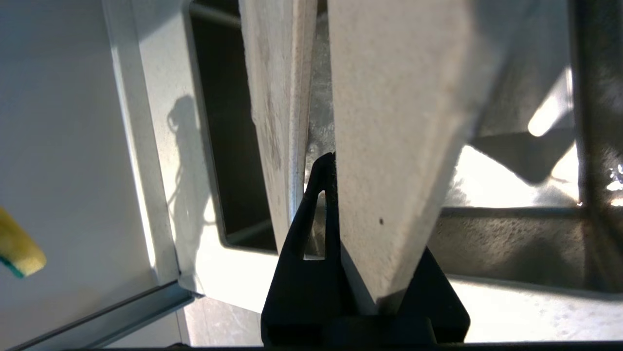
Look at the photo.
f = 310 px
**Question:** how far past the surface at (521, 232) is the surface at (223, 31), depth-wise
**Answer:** 160 mm.

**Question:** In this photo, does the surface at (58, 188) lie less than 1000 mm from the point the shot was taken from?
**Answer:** Yes.

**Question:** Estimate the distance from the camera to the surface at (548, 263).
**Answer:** 302 mm.

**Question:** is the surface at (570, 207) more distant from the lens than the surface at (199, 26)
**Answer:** No.

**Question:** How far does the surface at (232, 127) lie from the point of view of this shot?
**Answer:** 540 mm.

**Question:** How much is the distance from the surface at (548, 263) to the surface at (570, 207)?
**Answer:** 100 mm.

